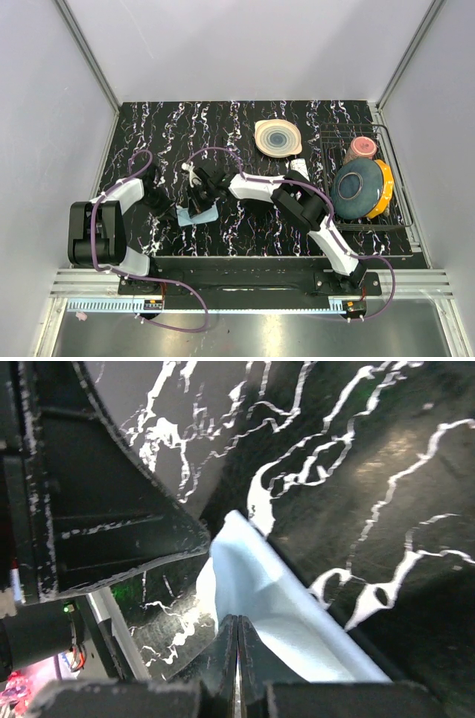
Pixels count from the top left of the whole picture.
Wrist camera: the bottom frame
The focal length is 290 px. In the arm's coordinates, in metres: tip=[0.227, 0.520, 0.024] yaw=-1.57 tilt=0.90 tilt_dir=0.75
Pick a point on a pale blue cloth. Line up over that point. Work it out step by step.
Pale blue cloth: at (276, 600)
Where the gripper would land: (242, 578)
Offset right in the picture ~ 0.039 m
Offset up in the picture ~ 0.008 m (as if seen from straight overhead; perspective puts the point's pixel below the landing spot)
Picture right, in the arm's axes = (cos(yaw), sin(yaw)) = (cos(-1.57), sin(-1.57)) = (0.001, -1.000)
Picture up, in the arm's axes = (-sin(yaw), cos(yaw)) = (1.000, 0.001)
Move = offset right * picture right + offset up * picture up = 0.039 * (0.001, -1.000) + 0.008 * (1.000, 0.001) = (0.008, -0.039) m
New position = tip + move = (0.227, 0.520) + (0.008, -0.039) = (0.235, 0.481) m
Distance to move = sqrt(0.008**2 + (-0.039)**2) = 0.040 m
Lined up before moving (within 0.02 m)? 0.040 >= 0.02, so no
